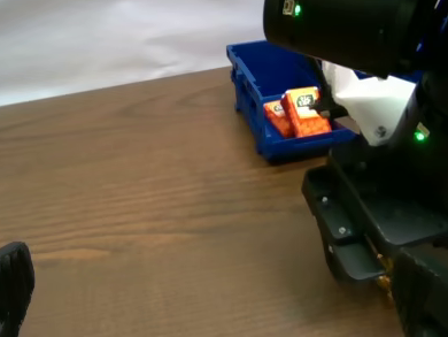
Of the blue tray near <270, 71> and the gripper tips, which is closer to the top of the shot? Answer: The blue tray near <270, 71>.
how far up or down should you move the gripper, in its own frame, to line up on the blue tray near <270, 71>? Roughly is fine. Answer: Down 8 centimetres.
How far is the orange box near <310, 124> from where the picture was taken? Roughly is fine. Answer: About 39 centimetres.
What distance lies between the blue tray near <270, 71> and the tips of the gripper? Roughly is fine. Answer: About 43 centimetres.
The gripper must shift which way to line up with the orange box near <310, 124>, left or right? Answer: Right.
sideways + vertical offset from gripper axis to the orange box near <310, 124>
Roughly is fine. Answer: Right 9 centimetres, down 9 centimetres.
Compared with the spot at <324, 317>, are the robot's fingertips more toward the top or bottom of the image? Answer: Top.
